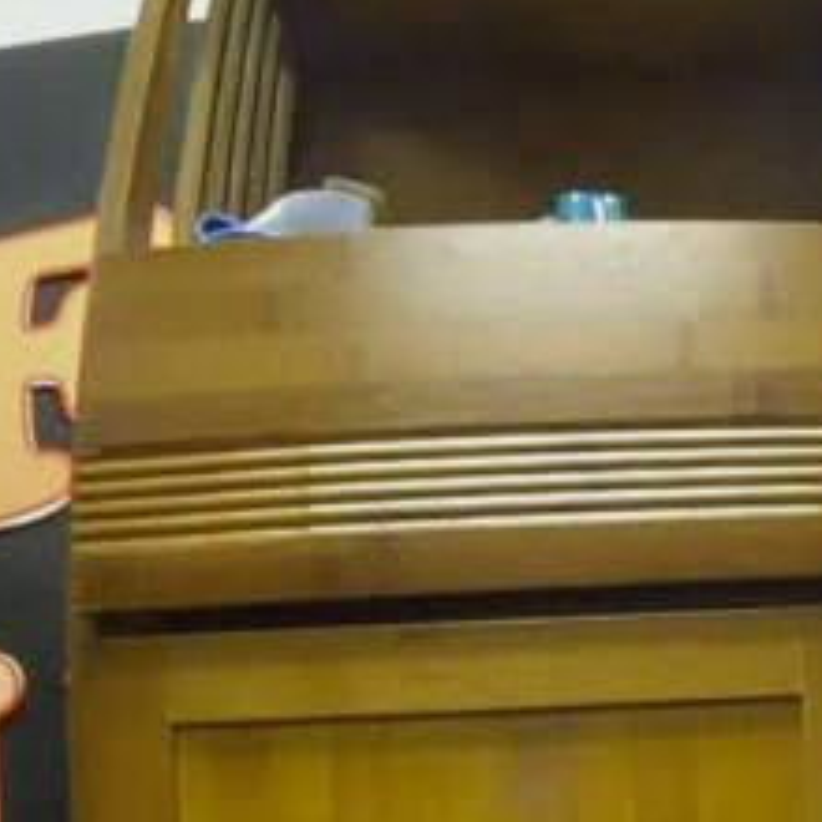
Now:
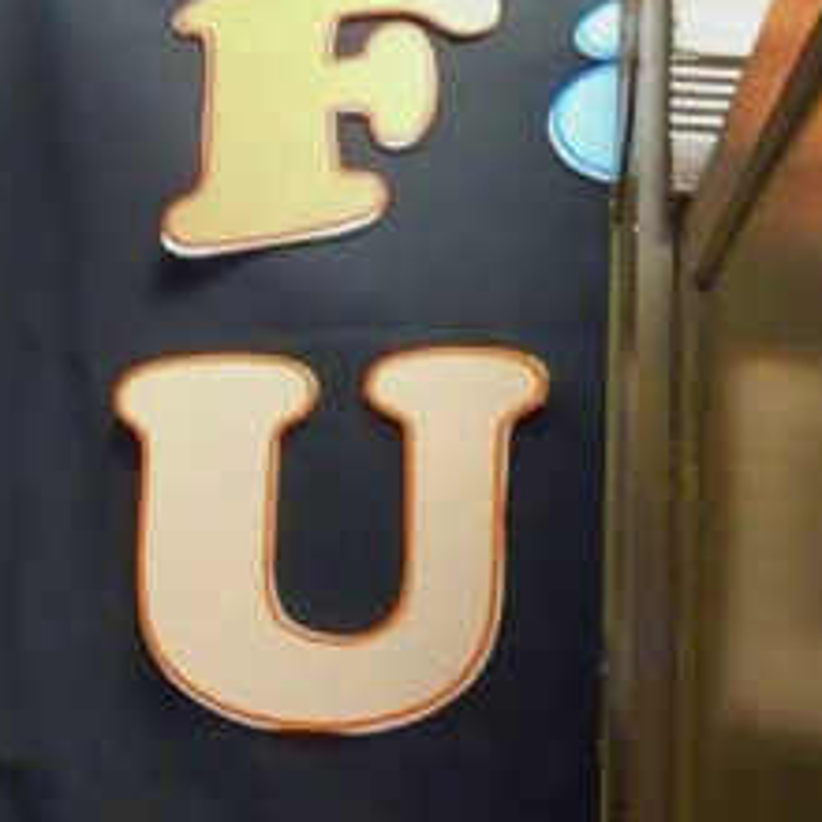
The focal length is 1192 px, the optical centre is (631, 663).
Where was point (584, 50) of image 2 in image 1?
hidden
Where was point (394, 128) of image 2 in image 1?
[87, 393]
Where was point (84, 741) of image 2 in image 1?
out of view
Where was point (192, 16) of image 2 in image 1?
out of view
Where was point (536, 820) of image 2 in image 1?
out of view
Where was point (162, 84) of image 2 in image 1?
out of view
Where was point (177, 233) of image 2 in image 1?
out of view
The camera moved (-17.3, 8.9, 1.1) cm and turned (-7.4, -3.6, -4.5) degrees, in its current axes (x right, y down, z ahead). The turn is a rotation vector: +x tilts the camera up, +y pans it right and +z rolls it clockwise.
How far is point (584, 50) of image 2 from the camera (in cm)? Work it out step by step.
In image 1: hidden, so can't triangulate
Depth by eye ≈ 87.0 cm
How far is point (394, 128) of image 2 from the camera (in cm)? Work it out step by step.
In image 1: (87, 393)
Lens distortion: too large to triangulate
Depth by eye ≈ 85.4 cm
